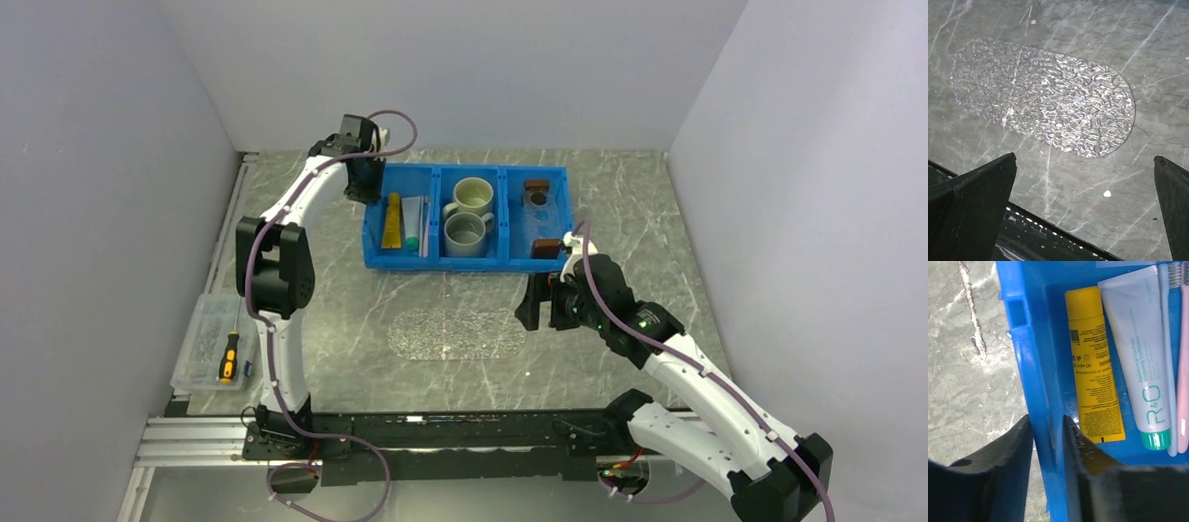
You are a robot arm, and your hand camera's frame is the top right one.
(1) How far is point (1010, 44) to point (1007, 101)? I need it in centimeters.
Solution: 7.9 cm
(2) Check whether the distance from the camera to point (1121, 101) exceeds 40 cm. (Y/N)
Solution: N
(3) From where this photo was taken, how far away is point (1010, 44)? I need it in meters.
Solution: 0.339 m
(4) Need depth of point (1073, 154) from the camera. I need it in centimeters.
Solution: 30.7 cm
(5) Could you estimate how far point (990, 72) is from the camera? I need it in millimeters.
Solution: 360 mm
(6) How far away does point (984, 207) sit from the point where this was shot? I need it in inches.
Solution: 4.4 in
